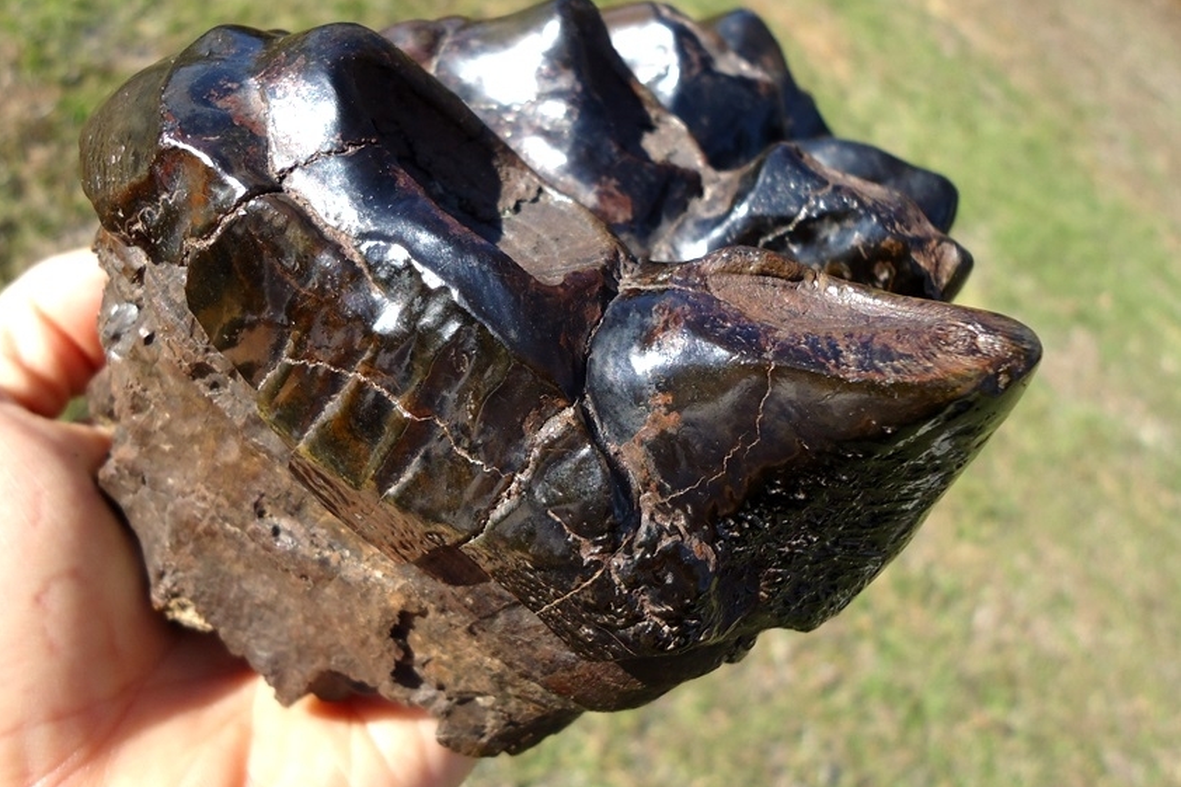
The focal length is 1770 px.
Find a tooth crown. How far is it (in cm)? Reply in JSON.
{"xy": [553, 324], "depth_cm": 20.5}
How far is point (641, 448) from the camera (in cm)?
20.4
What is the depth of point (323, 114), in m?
0.21
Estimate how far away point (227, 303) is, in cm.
20.8
